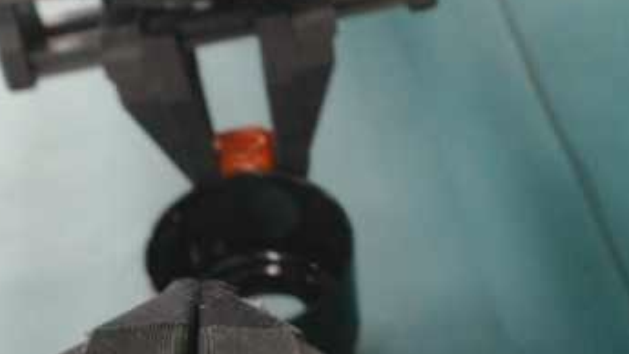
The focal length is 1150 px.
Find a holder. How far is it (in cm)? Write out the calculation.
Position in the image: (252, 249)
Endpoints: (165, 211), (356, 284)
Apparent span = sqrt((356 - 165)**2 + (284 - 211)**2) = 204 px
Actual span ~ 7.2 cm
Depth = focal length * actual span / apparent span = 1150 * 7.2 / 204 = 40.6 cm
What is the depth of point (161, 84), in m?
0.372
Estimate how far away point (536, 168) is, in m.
0.501
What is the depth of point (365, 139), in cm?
53.1
